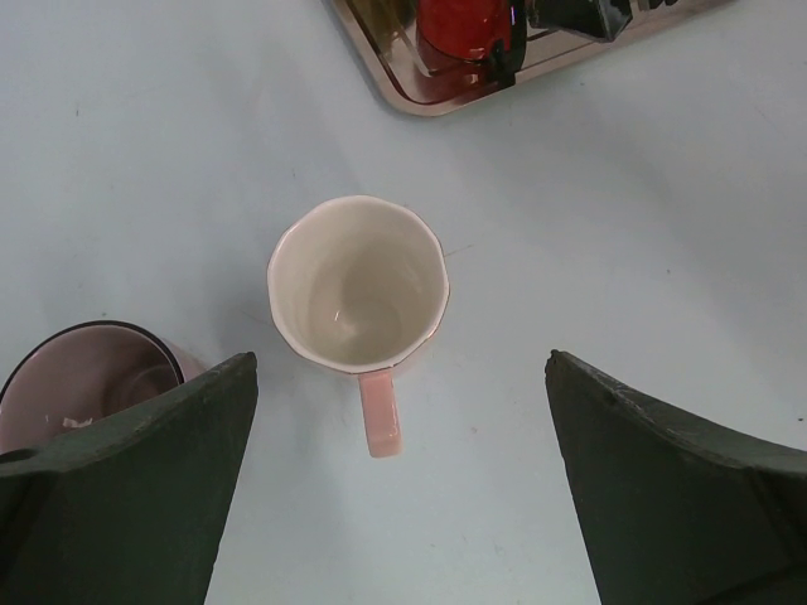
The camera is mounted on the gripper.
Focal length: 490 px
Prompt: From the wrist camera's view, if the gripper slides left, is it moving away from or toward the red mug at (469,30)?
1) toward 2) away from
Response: 2) away from

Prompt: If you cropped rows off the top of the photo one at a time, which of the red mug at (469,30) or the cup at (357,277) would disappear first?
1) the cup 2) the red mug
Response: 2) the red mug

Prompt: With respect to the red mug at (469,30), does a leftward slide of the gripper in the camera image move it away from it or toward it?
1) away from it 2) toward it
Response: 1) away from it

